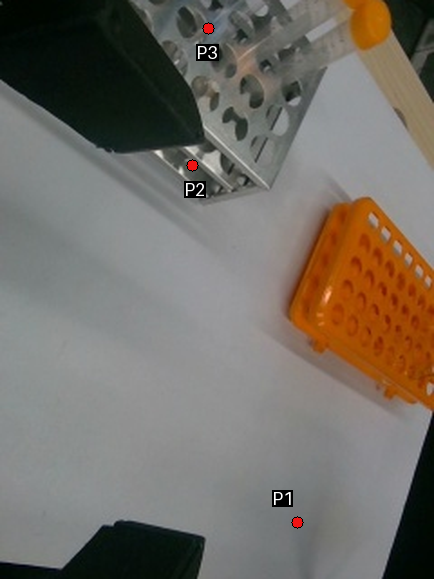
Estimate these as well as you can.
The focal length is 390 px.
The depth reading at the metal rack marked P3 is 0.210m.
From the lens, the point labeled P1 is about 0.378m away.
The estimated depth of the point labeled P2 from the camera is 0.274m.
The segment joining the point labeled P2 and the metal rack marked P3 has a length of 0.084m.
